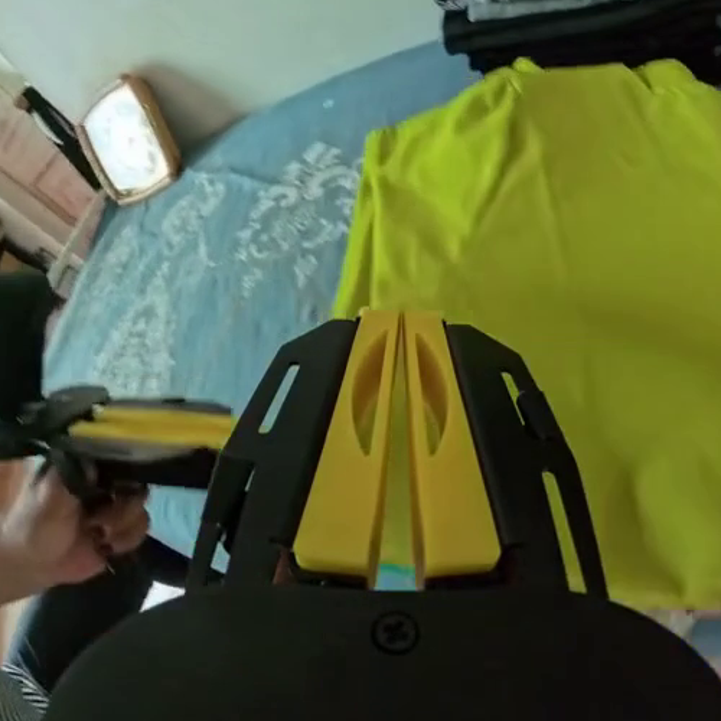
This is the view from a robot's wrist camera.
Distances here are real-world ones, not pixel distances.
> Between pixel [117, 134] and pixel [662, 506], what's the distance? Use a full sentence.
The distance separating pixel [117, 134] and pixel [662, 506] is roughly 161.6 cm.
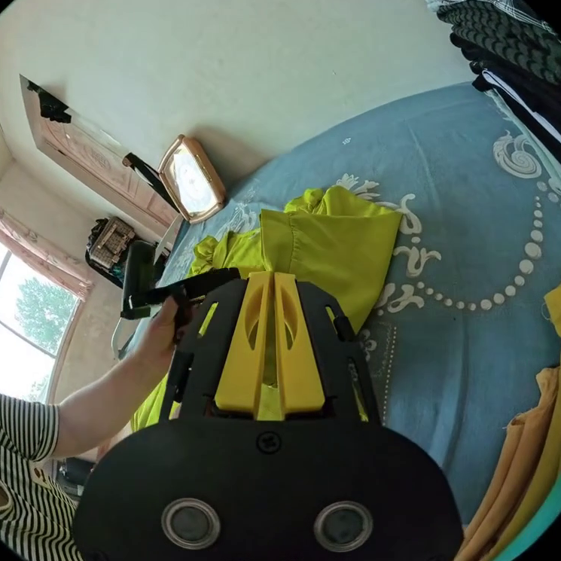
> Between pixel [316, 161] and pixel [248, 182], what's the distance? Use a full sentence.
The distance separating pixel [316, 161] and pixel [248, 182] is roughly 39.9 cm.
